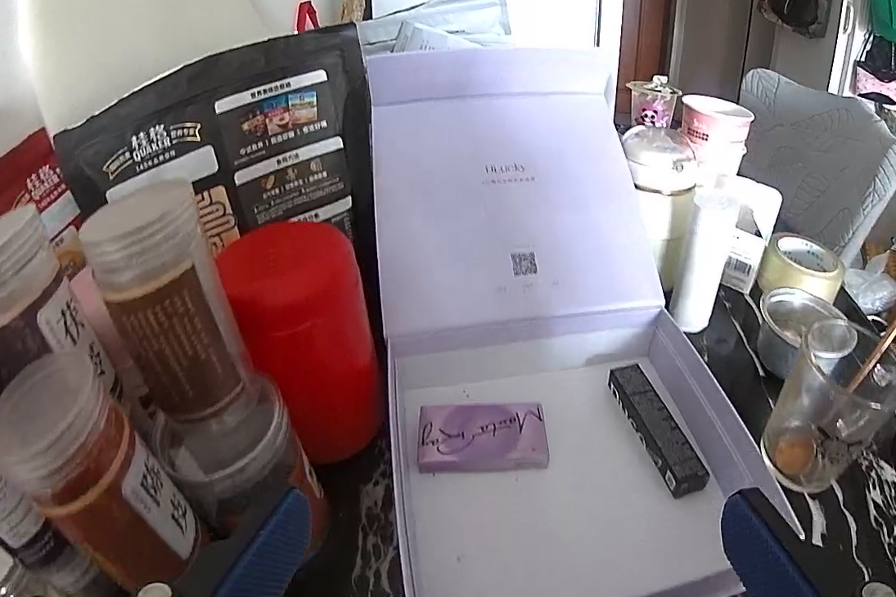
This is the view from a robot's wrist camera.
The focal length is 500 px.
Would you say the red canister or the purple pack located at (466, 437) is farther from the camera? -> purple pack
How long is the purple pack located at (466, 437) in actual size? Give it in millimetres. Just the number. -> 88
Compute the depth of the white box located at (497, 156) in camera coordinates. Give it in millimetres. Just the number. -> 407
